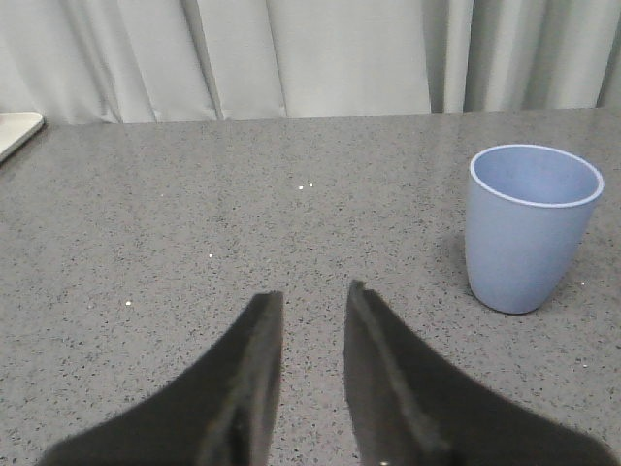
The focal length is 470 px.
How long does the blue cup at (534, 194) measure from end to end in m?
0.119 m.

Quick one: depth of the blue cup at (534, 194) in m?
0.350 m.

